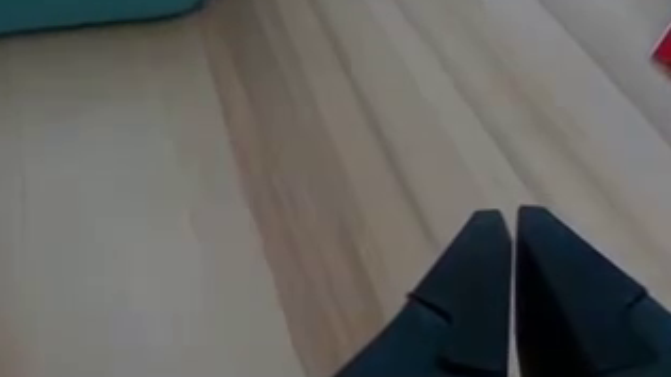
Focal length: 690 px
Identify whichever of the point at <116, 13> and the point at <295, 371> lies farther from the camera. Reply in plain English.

My answer is the point at <116, 13>.

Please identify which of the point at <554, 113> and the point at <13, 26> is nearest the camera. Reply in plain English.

The point at <554, 113> sits closer.

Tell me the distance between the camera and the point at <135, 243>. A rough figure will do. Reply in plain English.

About 231 millimetres.

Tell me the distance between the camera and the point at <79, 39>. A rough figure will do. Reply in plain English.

Roughly 294 millimetres.

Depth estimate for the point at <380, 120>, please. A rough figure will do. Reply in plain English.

Somewhere near 253 millimetres.

